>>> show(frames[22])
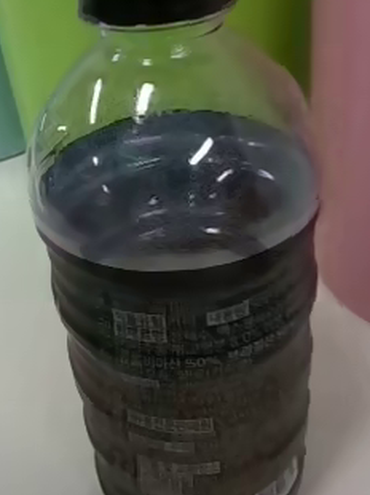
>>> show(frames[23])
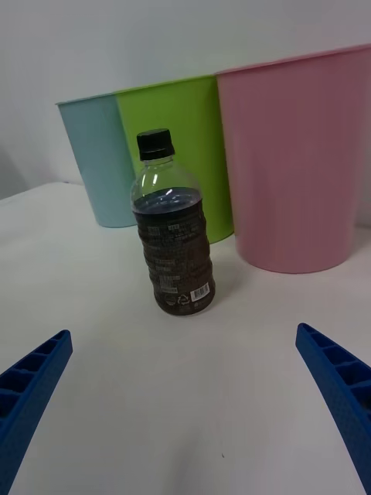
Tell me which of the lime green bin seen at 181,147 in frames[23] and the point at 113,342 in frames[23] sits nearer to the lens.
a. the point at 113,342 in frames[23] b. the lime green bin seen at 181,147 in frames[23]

a

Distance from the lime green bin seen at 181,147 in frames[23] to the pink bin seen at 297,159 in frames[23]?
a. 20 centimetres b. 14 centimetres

b

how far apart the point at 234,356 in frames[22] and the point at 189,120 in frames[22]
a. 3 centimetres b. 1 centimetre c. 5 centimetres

c

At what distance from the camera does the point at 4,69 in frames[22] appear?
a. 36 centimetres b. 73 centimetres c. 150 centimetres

a

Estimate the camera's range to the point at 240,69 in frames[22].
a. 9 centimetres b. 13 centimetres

b

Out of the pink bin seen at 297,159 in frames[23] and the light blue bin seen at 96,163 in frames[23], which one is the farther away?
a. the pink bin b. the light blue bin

b

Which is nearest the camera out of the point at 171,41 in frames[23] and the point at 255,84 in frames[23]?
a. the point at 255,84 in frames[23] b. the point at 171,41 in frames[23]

a

